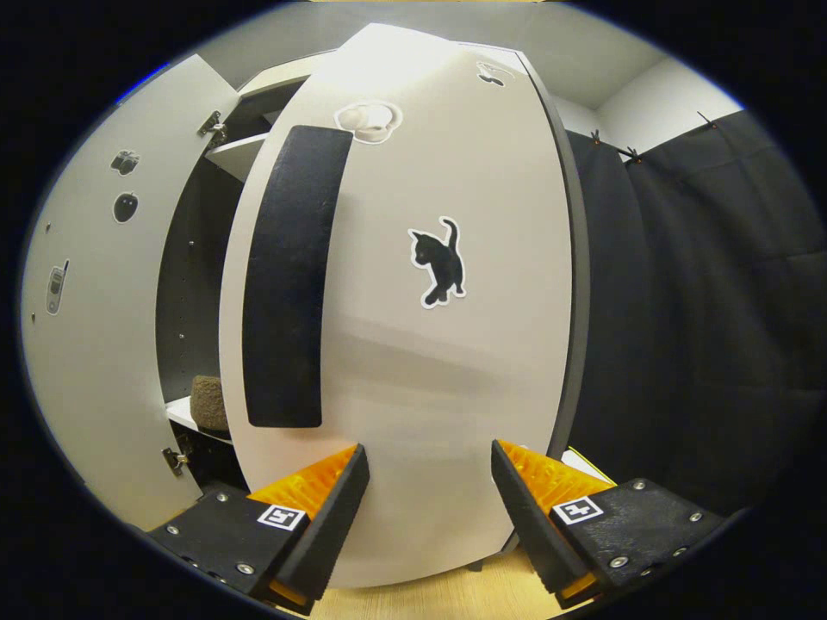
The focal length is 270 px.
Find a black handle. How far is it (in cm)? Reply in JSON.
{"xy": [289, 251], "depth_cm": 11.6}
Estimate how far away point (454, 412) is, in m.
0.153
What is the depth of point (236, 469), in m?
0.357
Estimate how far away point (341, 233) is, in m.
0.139
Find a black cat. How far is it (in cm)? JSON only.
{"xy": [438, 259], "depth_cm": 15.0}
